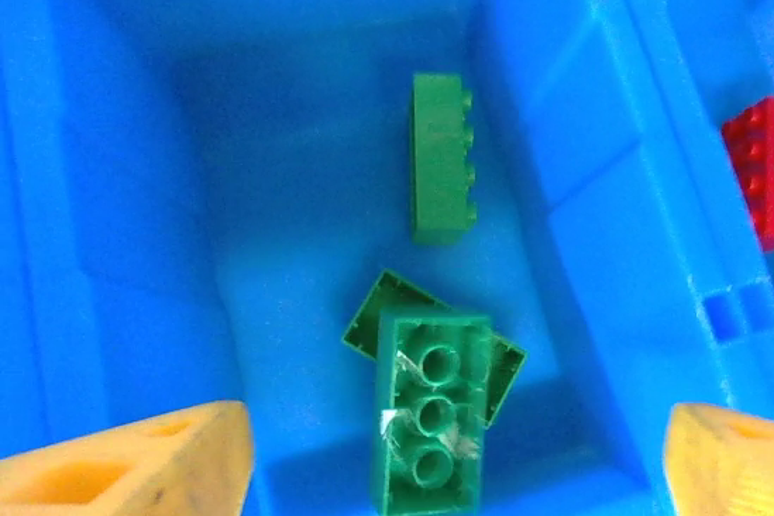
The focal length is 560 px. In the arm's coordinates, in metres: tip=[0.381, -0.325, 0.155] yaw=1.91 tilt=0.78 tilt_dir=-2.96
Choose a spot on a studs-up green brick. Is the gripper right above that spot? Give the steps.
Studs-up green brick: pixel (430, 413)
Spot straight below the gripper: (413, 382)
Error right in the image ≈ 0.006 m
Error up in the image ≈ -0.010 m
Image right, in the arm's axes = (cos(yaw), sin(yaw)) = (cos(1.91), sin(1.91)) = (-0.333, 0.943)
Image up, in the arm's axes = (-sin(yaw), cos(yaw)) = (-0.943, -0.333)
Move = error right × image right + error up × image up = 0.006 × (-0.333, 0.943) + (-0.010) × (-0.943, -0.333) = (0.007, 0.009) m
Target = tip + move = (0.381, -0.325) + (0.007, 0.009) = (0.388, -0.316) m
Distance to move = √(0.007² + 0.009²) = 0.011 m
Lined up (within 0.02 m)? 0.011 < 0.02, so yes
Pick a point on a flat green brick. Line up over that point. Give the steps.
Flat green brick: pixel (370, 308)
Spot straight below the gripper: (413, 382)
Error right in the image ≈ -0.015 m
Error up in the image ≈ 0.027 m
Image right, in the arm's axes = (cos(yaw), sin(yaw)) = (cos(1.91), sin(1.91)) = (-0.333, 0.943)
Image up, in the arm's axes = (-sin(yaw), cos(yaw)) = (-0.943, -0.333)
Move = error right × image right + error up × image up = -0.015 × (-0.333, 0.943) + 0.027 × (-0.943, -0.333) = (-0.020, -0.023) m
Target = tip + move = (0.381, -0.325) + (-0.020, -0.023) = (0.361, -0.348) m
Distance to move = √((-0.020)² + (-0.023)²) = 0.030 m
Already lined up (within 0.02 m)? 0.030 ≥ 0.02, so no
